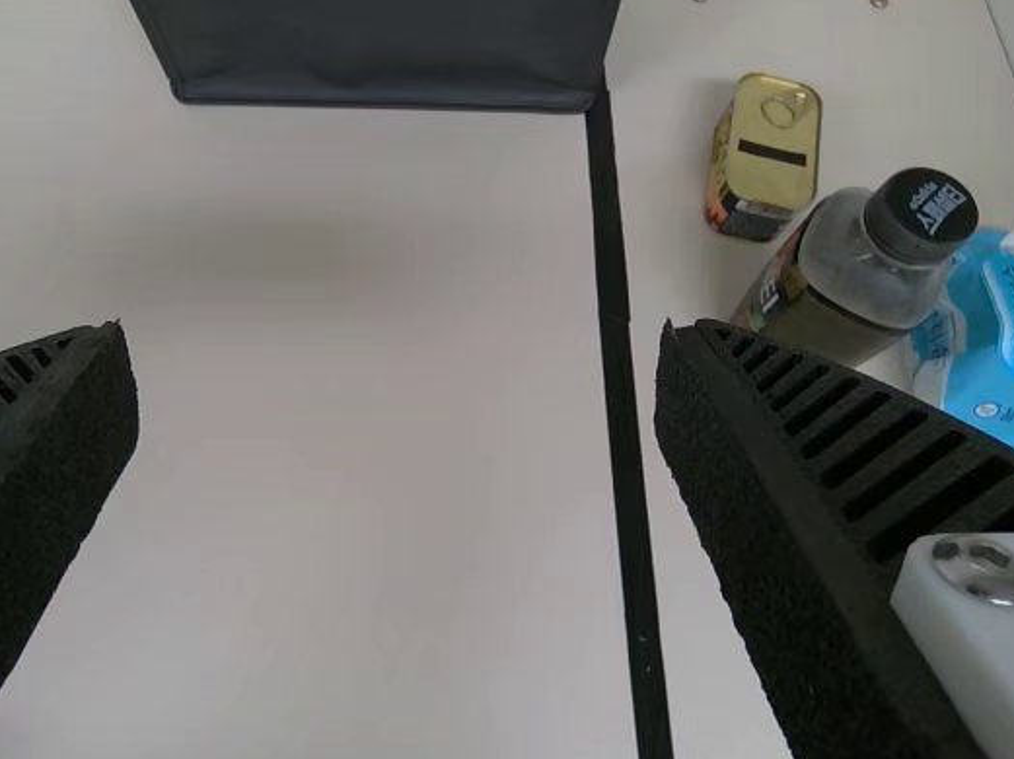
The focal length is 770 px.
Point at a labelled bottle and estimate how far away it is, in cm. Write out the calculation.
Location: (853, 281)
Opposite edges: (806, 222), (927, 315)
Span in pixels = sqrt((927 - 806)**2 + (315 - 222)**2) = 153 px
Actual span ~ 6.6 cm
Depth = focal length * actual span / span in pixels = 770 * 6.6 / 153 = 33.2 cm
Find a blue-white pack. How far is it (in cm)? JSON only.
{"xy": [987, 359], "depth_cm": 40.7}
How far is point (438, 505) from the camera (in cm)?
42.5
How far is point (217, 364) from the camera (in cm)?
45.6
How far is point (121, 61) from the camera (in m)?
0.549
